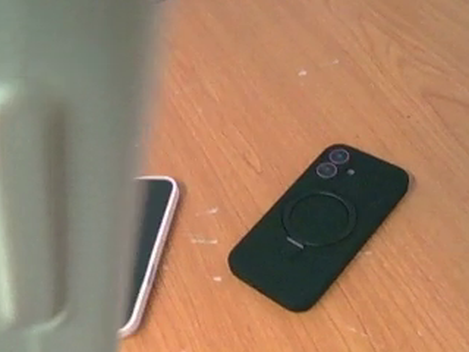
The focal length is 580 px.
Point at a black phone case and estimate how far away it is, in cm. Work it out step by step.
Position in the image: (309, 235)
Endpoints: (286, 193), (355, 254)
Apparent span = √((355 - 286)² + (254 - 193)²) = 92 px
Real span ≈ 7.4 cm
Depth = focal length · real span / apparent span = 580 · 7.4 / 92 = 46.7 cm
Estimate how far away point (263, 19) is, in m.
0.635
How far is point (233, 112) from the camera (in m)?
0.556
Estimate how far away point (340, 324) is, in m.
0.397
